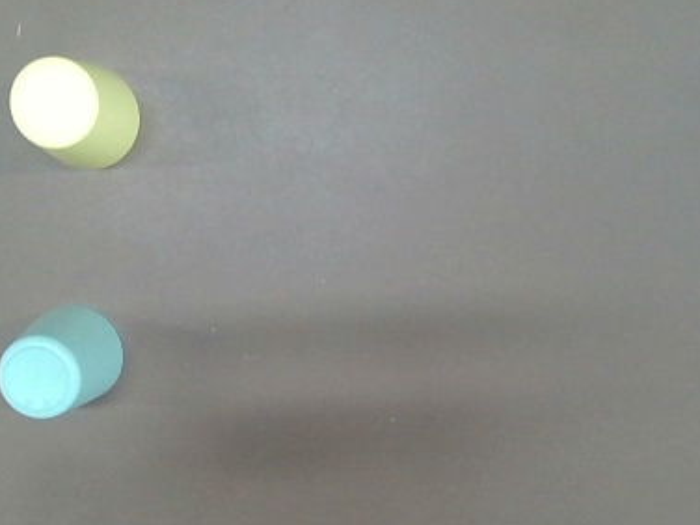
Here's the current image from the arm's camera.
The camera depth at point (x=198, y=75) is 52.7 cm.
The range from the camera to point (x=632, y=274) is 56.4 cm.
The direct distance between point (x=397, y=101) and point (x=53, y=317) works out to 29.5 cm.
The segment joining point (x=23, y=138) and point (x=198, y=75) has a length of 13.9 cm.
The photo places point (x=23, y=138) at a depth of 52.0 cm.
